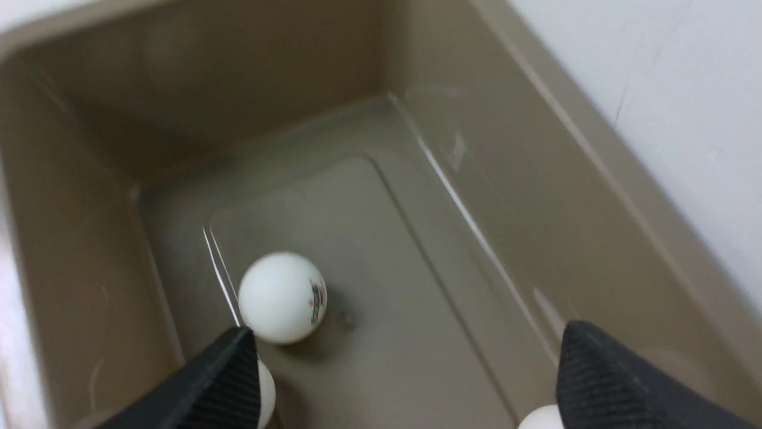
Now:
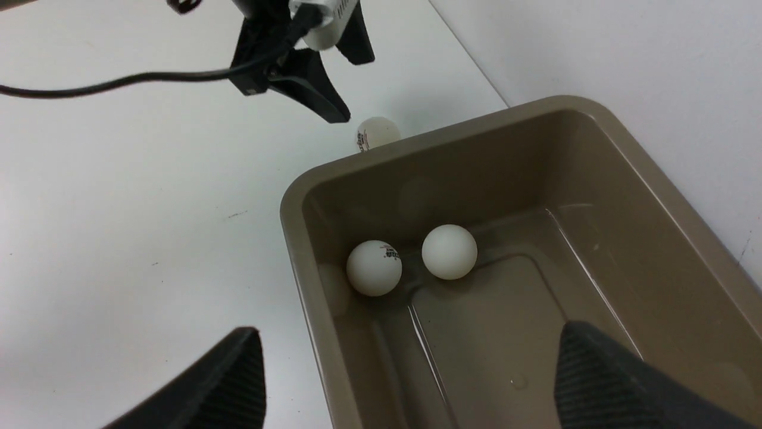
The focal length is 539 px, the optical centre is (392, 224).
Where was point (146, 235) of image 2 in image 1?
out of view
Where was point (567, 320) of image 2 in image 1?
[414, 233]
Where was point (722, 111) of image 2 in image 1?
out of view
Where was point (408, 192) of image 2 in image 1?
[179, 64]
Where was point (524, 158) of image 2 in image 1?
[348, 17]
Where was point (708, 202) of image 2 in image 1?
[576, 52]
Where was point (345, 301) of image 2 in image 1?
[77, 222]
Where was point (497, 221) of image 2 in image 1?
[327, 115]
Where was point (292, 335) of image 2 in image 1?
hidden
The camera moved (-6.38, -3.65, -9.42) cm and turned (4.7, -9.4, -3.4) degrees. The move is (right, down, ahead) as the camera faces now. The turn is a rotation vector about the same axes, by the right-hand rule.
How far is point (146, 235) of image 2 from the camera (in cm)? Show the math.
Match in image 1: out of view, so can't triangulate
Depth ~ 44.3 cm
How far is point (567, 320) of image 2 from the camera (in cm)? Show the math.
Match in image 1: (414, 233)
Lens distortion: small
Without the rotation = (414, 233) rotated by (-4.7, 9.4, 3.4) degrees = (502, 282)
Shift in x = 502 - 567 = -65 px
Pixels from centre = 502 - 392 = 110 px
Depth = (focal length * move right - pixels from centre * move ahead) / shift = (539 * (-6.38) - 110 * (-9.42)) / (-65) = (-3438.82 - (-1036.2)) / (-65) = -2402.62 / (-65) = 37.0 cm
